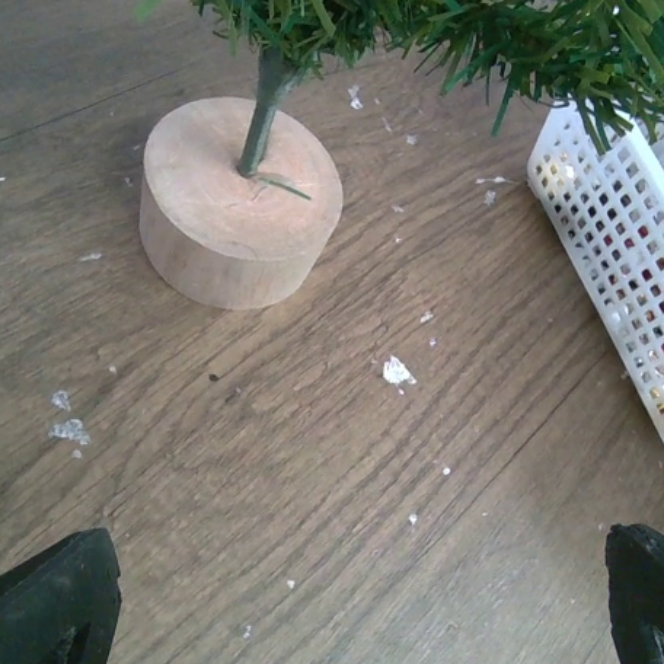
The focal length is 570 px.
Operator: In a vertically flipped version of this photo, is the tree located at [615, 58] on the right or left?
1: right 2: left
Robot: 1: right
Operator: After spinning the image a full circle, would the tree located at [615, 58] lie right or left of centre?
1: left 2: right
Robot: 2: right
